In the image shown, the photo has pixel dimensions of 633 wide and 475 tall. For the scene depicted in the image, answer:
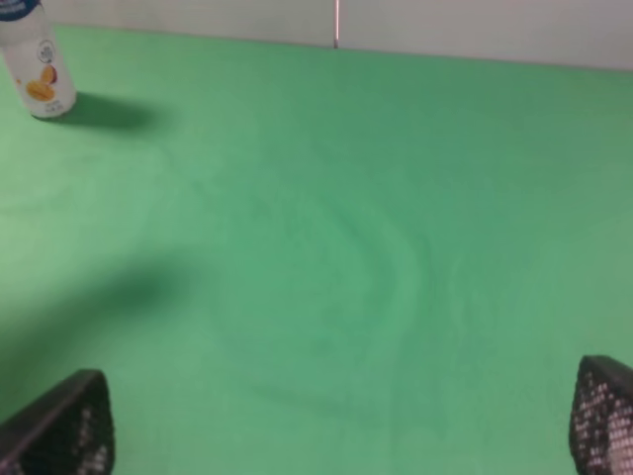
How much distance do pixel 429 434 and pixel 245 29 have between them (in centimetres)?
49.1

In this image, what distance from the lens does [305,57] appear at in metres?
0.663

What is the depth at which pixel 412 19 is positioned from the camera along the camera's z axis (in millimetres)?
640

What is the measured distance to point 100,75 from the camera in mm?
637

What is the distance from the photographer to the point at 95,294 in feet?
1.461

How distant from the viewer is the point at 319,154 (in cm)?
55.5

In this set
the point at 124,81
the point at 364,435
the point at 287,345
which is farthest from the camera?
the point at 124,81

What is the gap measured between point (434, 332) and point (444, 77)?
32.8cm

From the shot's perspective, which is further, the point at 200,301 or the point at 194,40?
the point at 194,40

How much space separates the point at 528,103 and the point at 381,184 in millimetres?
200

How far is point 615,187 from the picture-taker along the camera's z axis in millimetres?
531

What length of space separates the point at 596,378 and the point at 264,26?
0.632 meters

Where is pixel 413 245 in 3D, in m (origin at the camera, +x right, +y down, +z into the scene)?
(0.075, 0.006, 0.477)

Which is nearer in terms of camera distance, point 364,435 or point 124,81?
point 364,435

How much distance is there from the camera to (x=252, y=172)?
1.762 ft

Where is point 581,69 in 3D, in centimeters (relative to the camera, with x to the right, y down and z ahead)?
(28.2, -18.2, 65.5)

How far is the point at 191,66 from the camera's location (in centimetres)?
65.0

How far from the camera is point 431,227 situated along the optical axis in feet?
1.615

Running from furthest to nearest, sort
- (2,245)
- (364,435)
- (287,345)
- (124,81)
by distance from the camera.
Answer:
(124,81)
(2,245)
(287,345)
(364,435)

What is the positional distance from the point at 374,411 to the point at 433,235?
16.3 centimetres

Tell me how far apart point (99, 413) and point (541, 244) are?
1.430ft

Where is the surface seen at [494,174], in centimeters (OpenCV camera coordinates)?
(15.6, -5.7, 53.9)

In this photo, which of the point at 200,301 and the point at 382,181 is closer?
the point at 200,301
